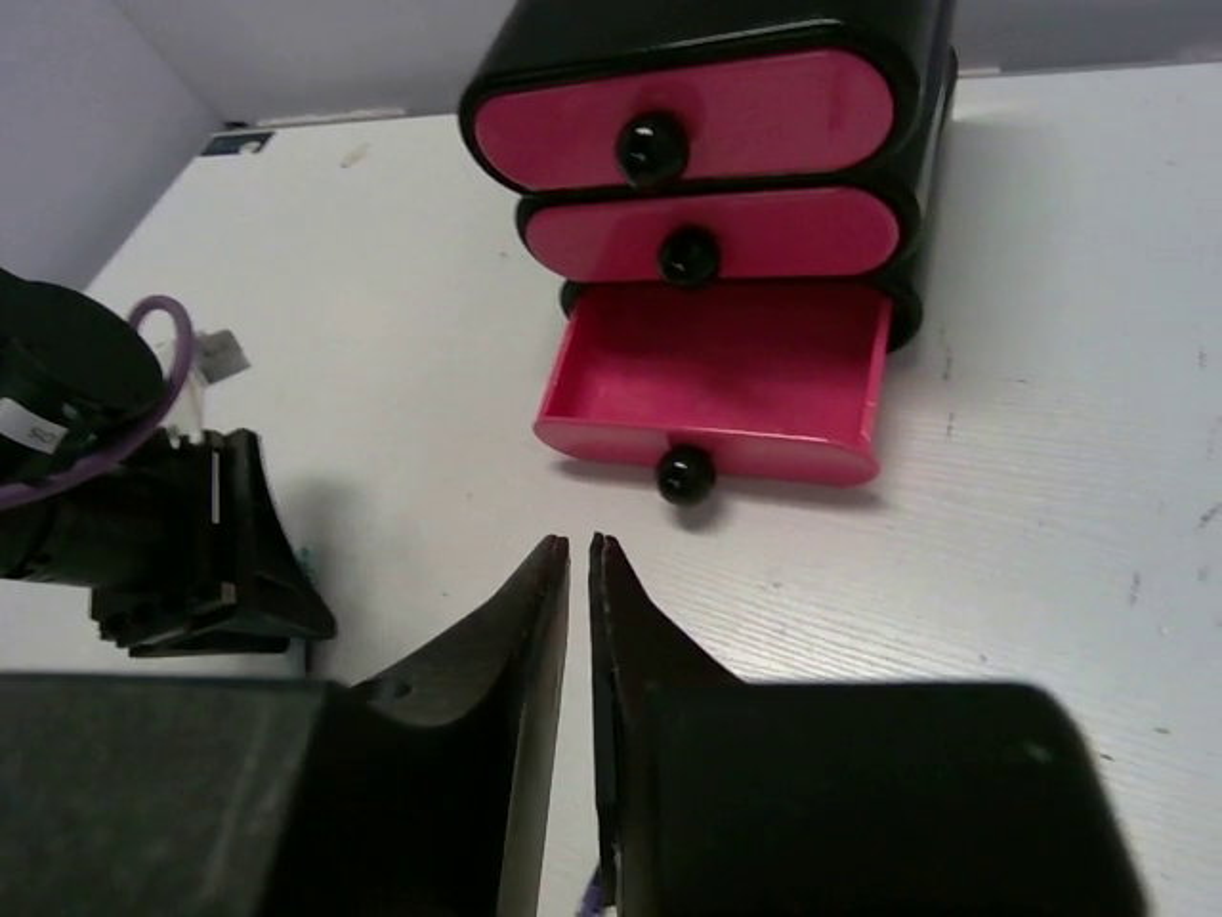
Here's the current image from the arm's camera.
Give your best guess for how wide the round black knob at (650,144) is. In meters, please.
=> 0.028 m
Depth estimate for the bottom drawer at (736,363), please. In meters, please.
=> 0.412 m
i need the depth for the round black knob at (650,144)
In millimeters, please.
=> 293 mm
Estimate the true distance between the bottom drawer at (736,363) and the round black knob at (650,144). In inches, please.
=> 5.8 in
